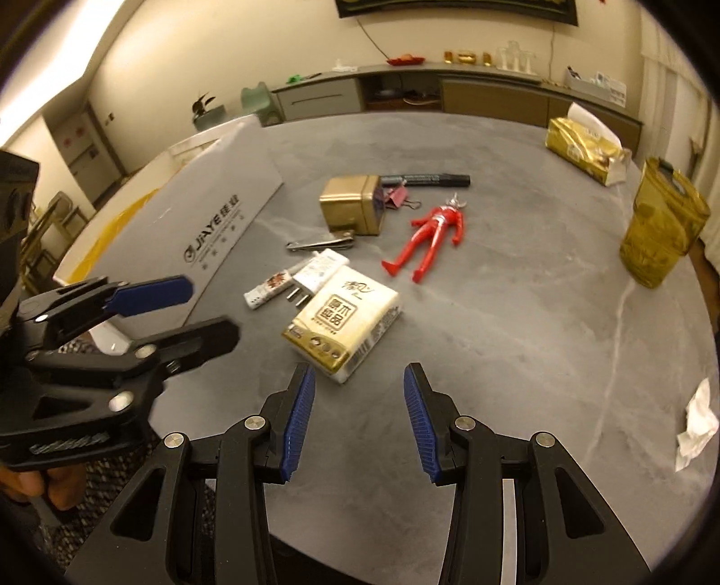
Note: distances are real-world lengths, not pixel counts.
How far does point <273, 423> sit from point <194, 163>?
about 28.1 cm

is point <232, 134> behind point <313, 326> depth-wise
yes

what depth is point <411, 121> at
about 46.4 cm

Point <171, 214> is how far from the camera?
about 22.3 cm

What's the spatial distance between point <411, 121> and point <344, 494>?
about 58.4 cm

How far does point <194, 163> lie from the point of view of this shot?
about 23.4 cm

